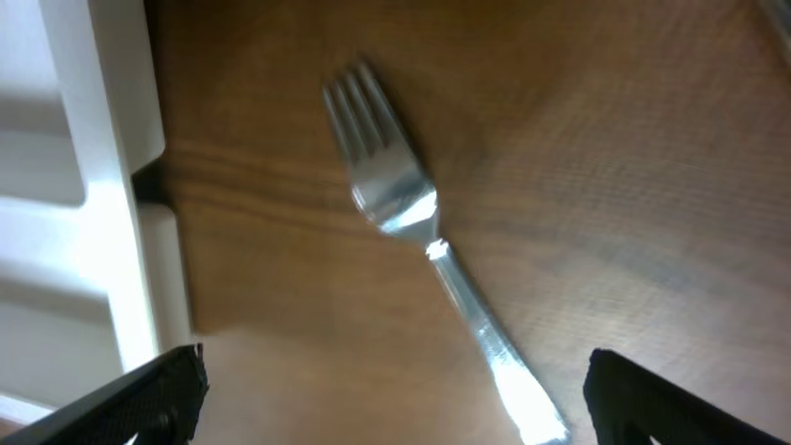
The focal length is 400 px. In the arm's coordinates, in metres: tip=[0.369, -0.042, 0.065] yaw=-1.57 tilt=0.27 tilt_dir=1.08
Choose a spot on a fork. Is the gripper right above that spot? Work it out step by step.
Fork: pixel (393, 190)
Where the gripper would land: (435, 254)
Error right in the image ≈ -0.016 m
Error up in the image ≈ 0.027 m
Image right, in the arm's axes = (cos(yaw), sin(yaw)) = (cos(-1.57), sin(-1.57)) = (0.001, -1.000)
Image up, in the arm's axes = (-sin(yaw), cos(yaw)) = (1.000, 0.001)
Move = error right * image right + error up * image up = -0.016 * (0.001, -1.000) + 0.027 * (1.000, 0.001) = (0.027, 0.016) m
New position = tip + move = (0.369, -0.042) + (0.027, 0.016) = (0.396, -0.026) m
Length of the move = sqrt(0.027^2 + 0.016^2) = 0.031 m
Lined up (within 0.02 m)? 0.031 >= 0.02, so no
